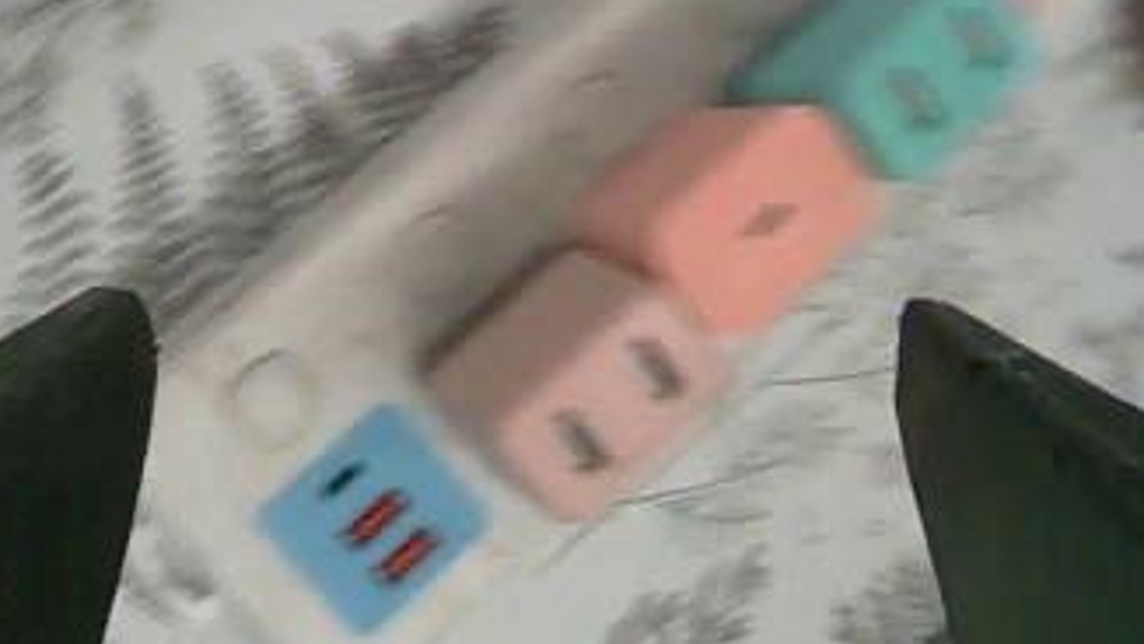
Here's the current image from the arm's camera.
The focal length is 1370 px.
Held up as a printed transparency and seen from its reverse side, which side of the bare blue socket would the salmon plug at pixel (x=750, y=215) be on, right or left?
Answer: Left
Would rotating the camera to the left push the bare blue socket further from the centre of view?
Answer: No
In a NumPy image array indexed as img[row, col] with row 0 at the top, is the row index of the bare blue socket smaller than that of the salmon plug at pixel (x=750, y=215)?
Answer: No
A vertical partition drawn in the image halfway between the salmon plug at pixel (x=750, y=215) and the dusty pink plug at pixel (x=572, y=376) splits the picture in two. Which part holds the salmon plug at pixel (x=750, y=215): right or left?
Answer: Right
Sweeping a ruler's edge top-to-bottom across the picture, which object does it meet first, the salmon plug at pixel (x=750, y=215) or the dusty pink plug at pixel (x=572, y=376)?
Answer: The salmon plug
